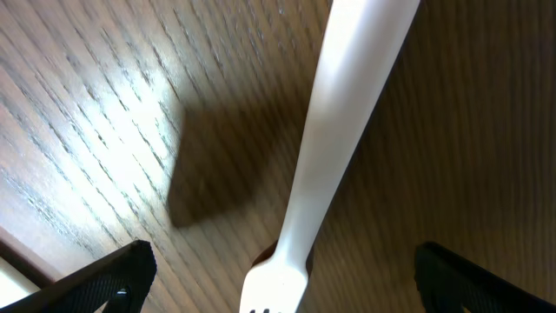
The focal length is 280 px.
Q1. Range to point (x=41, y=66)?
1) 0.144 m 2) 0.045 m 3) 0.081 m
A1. 3)

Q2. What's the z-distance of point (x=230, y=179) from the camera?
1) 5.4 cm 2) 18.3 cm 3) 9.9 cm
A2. 3)

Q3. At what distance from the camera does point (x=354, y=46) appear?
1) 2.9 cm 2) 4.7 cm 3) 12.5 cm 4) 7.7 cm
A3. 4)

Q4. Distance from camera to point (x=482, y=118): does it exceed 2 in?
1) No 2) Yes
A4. 2)

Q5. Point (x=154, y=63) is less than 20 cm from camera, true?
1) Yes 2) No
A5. 1)

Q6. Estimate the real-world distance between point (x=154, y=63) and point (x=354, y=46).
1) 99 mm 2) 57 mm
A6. 2)

